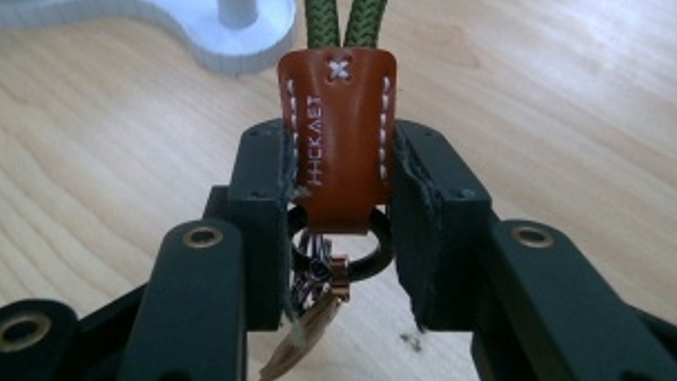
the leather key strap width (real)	0.8 inches
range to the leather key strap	3.7 inches
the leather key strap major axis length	1.4 inches
